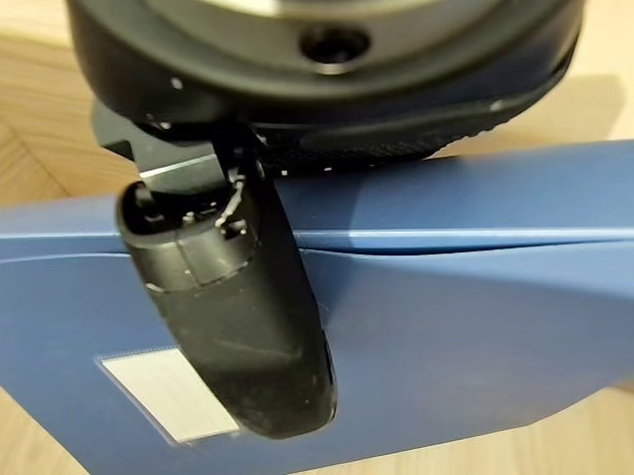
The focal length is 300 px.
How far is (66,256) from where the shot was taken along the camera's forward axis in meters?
0.08

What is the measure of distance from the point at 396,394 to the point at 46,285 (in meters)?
0.14

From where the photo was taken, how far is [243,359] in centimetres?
6.5

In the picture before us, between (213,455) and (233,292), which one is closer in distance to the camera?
(233,292)

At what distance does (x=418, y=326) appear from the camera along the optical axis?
10.0 cm

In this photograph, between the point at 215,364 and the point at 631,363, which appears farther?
the point at 631,363

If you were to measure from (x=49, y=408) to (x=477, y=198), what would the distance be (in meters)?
0.19

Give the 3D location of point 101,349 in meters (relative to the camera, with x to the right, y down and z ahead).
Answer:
(-0.078, 0.040, 0.107)

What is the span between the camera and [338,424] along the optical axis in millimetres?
154

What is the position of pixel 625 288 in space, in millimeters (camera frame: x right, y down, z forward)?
(93, 15, 90)

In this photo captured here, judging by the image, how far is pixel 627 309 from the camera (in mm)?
95

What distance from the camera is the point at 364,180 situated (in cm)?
9.2

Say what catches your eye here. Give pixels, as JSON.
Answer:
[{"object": "pale label", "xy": [168, 391]}]

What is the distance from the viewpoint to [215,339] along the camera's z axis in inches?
2.42

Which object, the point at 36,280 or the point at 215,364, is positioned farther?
the point at 36,280

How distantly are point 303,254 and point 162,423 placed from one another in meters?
0.13

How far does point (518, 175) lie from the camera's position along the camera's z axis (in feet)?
0.29
